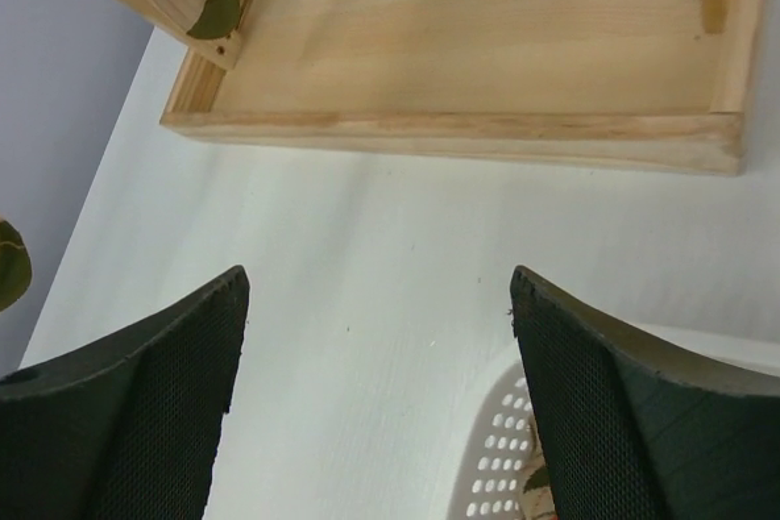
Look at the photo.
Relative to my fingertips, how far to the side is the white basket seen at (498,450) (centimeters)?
right: 6.4 cm
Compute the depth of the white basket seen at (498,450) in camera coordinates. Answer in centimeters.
27.7 cm
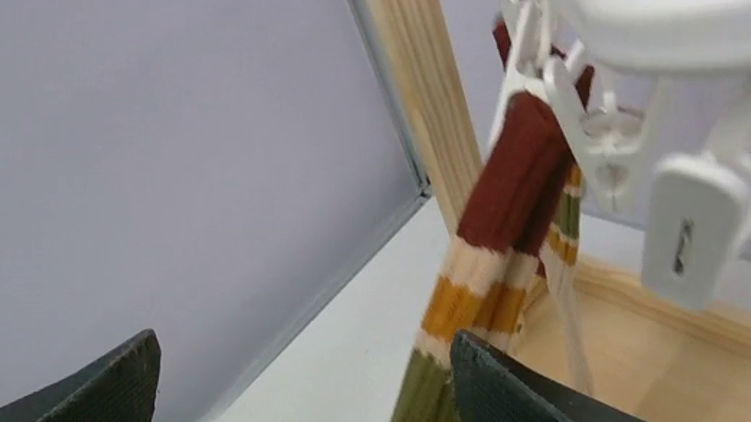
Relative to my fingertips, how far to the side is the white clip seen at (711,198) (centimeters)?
right: 8.0 cm
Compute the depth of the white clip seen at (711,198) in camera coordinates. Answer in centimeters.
10.8 cm
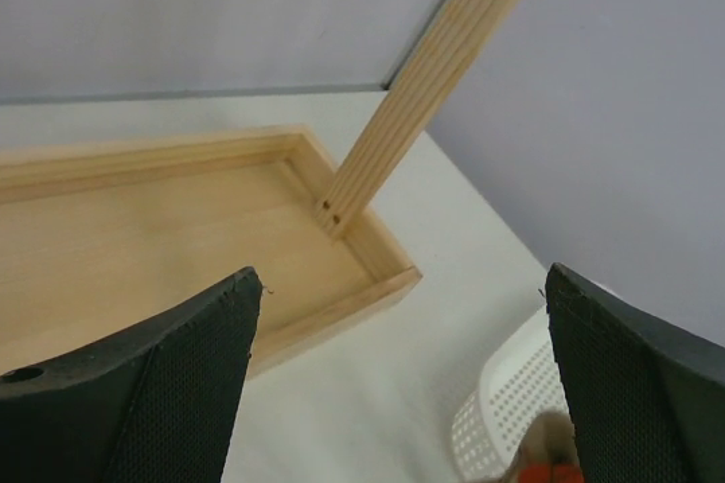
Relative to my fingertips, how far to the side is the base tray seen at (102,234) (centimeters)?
left: 25.8 cm
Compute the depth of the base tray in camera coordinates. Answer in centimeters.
45.2 cm
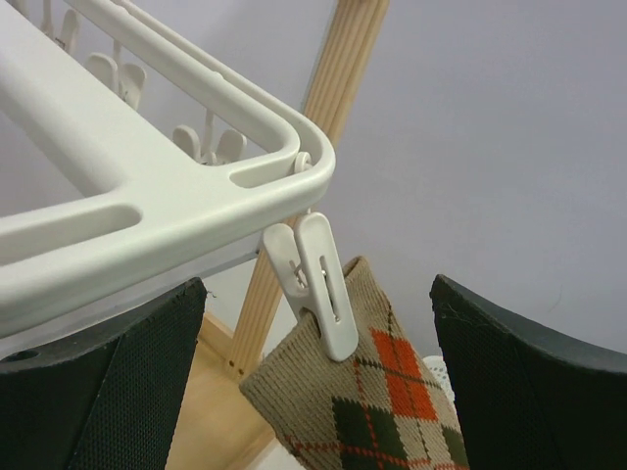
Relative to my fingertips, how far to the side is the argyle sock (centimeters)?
right: 2.3 cm
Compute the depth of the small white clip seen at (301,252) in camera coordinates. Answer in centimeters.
14.1 cm
